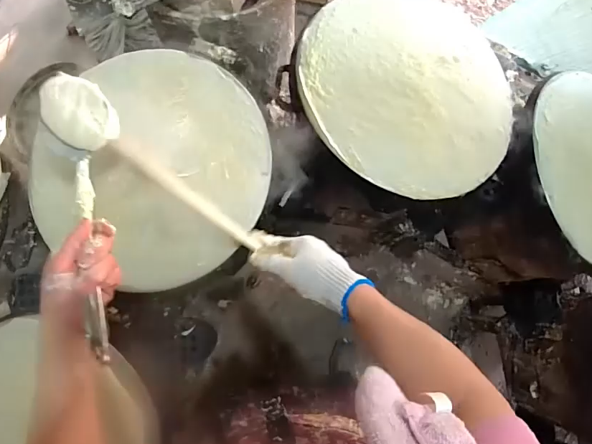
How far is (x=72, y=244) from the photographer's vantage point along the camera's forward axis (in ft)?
1.26

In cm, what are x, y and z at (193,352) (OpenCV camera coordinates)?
(-19.9, 26.0, 83.6)

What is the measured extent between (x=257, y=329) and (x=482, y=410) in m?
1.10

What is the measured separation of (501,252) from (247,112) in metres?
0.68

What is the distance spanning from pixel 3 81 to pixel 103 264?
5.510 ft

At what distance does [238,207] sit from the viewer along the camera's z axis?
0.63m

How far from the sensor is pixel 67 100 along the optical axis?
0.46 meters

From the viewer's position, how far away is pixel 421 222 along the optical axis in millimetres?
1175

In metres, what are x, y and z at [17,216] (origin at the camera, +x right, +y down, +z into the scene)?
(-0.547, -0.018, 0.753)

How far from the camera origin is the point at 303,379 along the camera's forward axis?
4.637ft

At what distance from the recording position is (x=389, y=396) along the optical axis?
1.170ft

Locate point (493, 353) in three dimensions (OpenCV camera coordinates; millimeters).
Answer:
(715, 433, 1392)

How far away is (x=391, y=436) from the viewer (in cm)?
29.6

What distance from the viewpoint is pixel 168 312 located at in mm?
849

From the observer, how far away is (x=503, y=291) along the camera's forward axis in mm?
1131
